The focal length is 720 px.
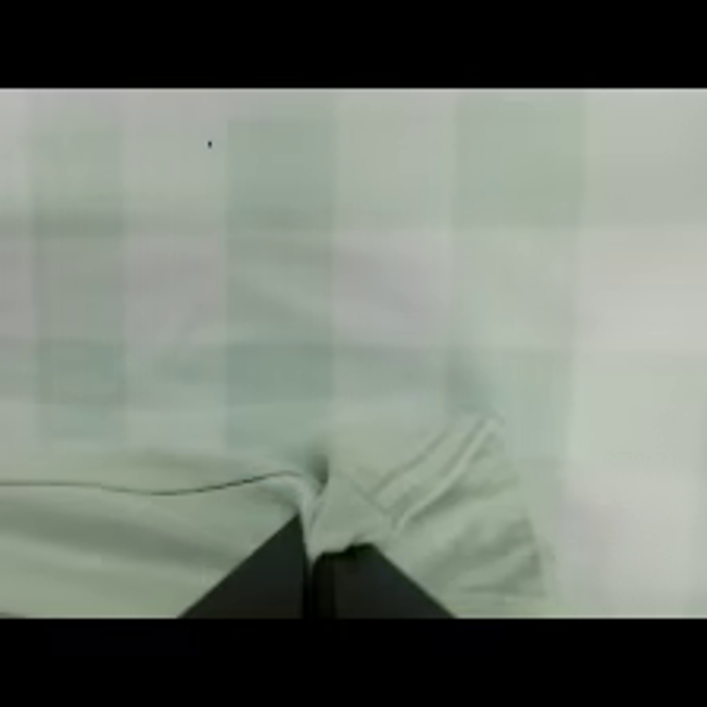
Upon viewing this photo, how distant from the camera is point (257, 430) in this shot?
0.903 feet

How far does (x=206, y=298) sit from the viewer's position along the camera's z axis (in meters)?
0.274

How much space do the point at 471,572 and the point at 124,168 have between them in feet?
0.651

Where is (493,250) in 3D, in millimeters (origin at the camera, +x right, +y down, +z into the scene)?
(64, -49, 249)

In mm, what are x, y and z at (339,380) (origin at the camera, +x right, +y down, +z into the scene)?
(12, -5, 265)

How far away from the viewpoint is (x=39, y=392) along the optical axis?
295mm

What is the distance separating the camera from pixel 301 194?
26.3 centimetres

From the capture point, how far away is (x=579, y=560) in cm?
25.0

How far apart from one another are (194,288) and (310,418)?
6.6 centimetres

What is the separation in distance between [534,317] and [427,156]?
0.067m

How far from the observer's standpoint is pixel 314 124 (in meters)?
0.260

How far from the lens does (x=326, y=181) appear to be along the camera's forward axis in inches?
10.26

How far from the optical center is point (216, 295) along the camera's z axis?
0.897 ft

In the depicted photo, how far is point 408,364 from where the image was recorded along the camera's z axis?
0.259m

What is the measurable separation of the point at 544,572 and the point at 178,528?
13.6 centimetres

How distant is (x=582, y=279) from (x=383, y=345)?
7.0 cm

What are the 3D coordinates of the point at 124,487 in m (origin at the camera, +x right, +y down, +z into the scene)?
(-0.072, 0.038, 0.287)

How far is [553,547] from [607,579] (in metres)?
0.020
